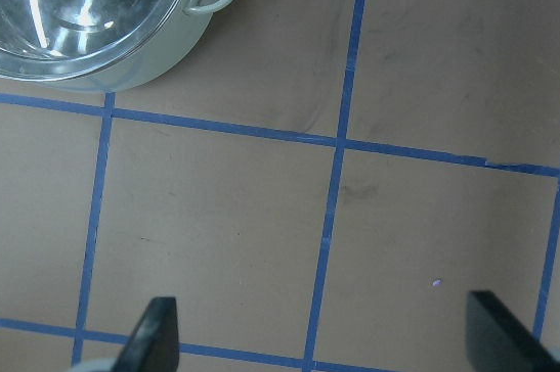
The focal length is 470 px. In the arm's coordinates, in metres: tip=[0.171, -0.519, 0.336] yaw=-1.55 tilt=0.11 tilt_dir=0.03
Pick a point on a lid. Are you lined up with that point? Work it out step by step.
Lid: at (51, 13)
Going straight down, the gripper lands at: (296, 189)
Offset right in the picture ≈ -0.210 m
Offset up in the picture ≈ 0.165 m
Picture right, in the arm's axes = (cos(yaw), sin(yaw)) = (cos(-1.55), sin(-1.55)) = (0.021, -1.000)
Picture up, in the arm's axes = (-sin(yaw), cos(yaw)) = (1.000, 0.021)
Move = offset right · picture right + offset up · picture up = -0.210 · (0.021, -1.000) + 0.165 · (1.000, 0.021) = (0.161, 0.213) m
Goal = tip + move = (0.171, -0.519) + (0.161, 0.213) = (0.332, -0.306) m
Length of the move = √(0.161² + 0.213²) = 0.267 m
Lined up (within 0.02 m)? 0.267 ≥ 0.02, so no
